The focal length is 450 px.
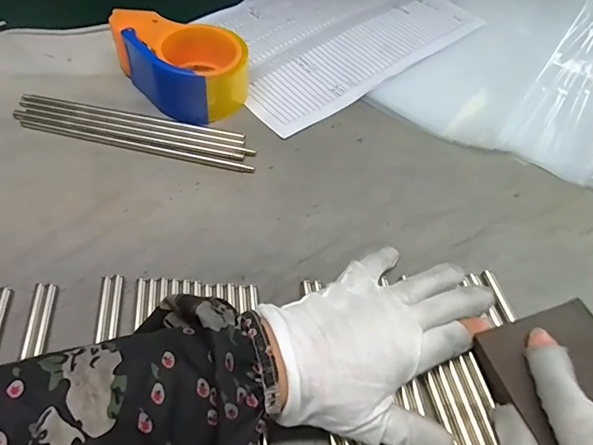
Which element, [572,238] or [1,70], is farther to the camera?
[1,70]

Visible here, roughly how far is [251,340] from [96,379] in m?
0.078

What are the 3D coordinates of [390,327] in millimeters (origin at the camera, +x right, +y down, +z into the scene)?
(56, 63, 281)

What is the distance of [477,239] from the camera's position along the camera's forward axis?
1.183ft

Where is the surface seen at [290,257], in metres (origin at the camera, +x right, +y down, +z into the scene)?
(-0.006, 0.026, 0.342)

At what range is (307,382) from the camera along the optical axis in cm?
24.3

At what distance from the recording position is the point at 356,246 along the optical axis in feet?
1.152

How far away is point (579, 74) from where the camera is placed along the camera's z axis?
18.88 inches

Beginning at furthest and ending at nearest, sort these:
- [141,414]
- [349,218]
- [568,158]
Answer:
1. [568,158]
2. [349,218]
3. [141,414]

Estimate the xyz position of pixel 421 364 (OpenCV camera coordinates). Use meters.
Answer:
(0.073, 0.083, 0.275)

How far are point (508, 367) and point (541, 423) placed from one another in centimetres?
3.3

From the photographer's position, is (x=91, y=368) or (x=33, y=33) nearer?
(x=91, y=368)

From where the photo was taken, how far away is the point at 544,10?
1.766ft

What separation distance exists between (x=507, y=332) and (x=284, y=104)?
0.914ft

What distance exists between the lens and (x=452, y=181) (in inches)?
15.43

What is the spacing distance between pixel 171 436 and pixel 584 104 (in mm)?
467

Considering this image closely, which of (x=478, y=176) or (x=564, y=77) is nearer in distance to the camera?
(x=478, y=176)

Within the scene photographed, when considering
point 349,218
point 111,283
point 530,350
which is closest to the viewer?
point 530,350

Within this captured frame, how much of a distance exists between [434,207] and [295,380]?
20.1cm

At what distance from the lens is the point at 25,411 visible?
189mm

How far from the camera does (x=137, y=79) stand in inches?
17.00

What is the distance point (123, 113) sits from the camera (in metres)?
0.417

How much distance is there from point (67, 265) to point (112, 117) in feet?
0.523
